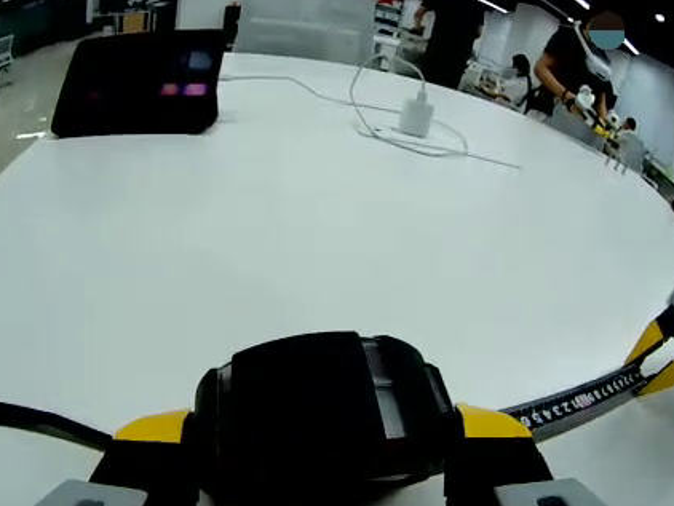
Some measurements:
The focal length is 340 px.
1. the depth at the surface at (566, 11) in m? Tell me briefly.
The scene depth at the surface at (566, 11) is 3.616 m.
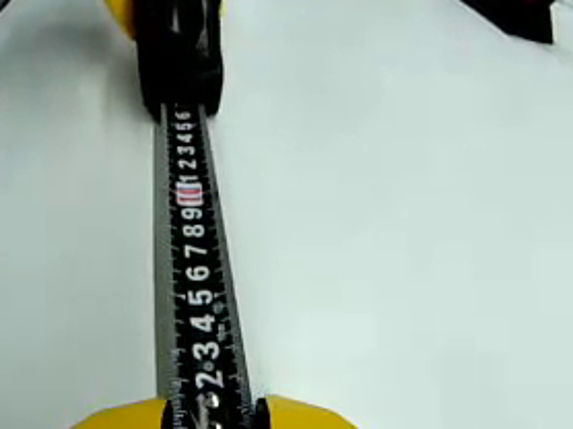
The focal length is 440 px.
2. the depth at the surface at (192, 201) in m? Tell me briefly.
The scene depth at the surface at (192, 201) is 0.182 m.
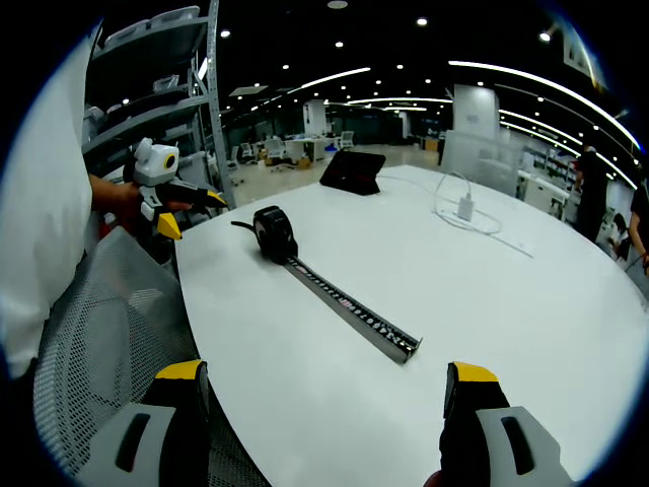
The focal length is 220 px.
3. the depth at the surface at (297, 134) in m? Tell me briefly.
The scene depth at the surface at (297, 134) is 5.090 m.
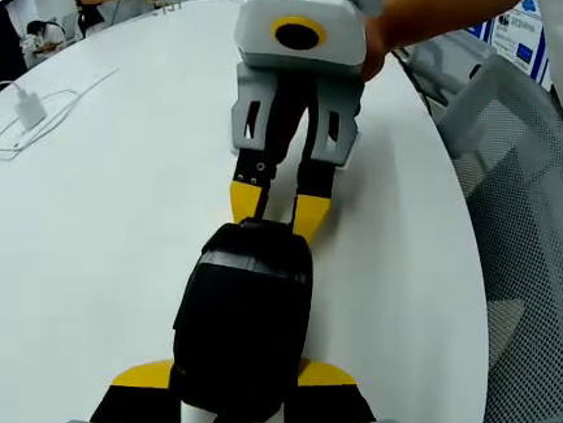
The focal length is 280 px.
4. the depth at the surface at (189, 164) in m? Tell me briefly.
The scene depth at the surface at (189, 164) is 0.250 m.
